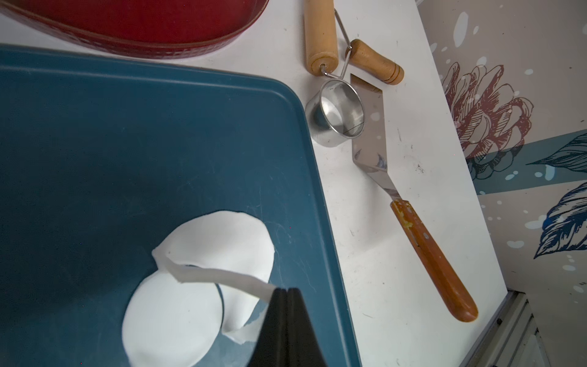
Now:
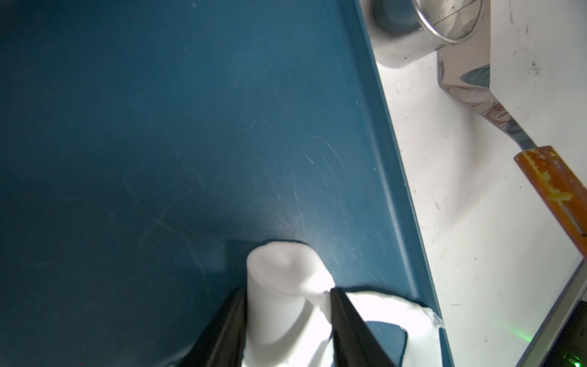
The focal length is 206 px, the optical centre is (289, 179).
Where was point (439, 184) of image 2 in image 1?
[353, 219]
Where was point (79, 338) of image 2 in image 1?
[130, 227]
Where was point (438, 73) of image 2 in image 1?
[353, 155]
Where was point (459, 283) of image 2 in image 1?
[370, 298]
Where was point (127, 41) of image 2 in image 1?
[199, 106]
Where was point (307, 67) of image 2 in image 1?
[276, 134]
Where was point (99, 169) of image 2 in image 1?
[170, 151]
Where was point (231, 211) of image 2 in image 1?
[224, 189]
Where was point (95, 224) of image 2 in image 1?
[159, 174]
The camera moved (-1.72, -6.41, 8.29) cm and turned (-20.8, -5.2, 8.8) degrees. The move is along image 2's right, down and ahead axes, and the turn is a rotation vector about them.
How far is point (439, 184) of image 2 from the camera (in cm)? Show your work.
In image 1: (353, 219)
Lens distortion: small
Without the rotation = (353, 219) rotated by (20.8, 5.2, -8.8) degrees = (374, 131)
Disparity in x = 374 - 439 = -65 px
Pixels from centre = 374 - 289 = 85 px
Depth = (focal length * move right - pixels from centre * move ahead) / disparity = (206 * (-1.72) - 85 * 8.29) / (-65) = (-354.32 - 704.65) / (-65) = -1058.97 / (-65) = 16.3 cm
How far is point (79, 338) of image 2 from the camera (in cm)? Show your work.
In image 1: (130, 227)
Lens distortion: small, but non-square pixels can throw off triangulation
Estimated depth ≈ 7.8 cm
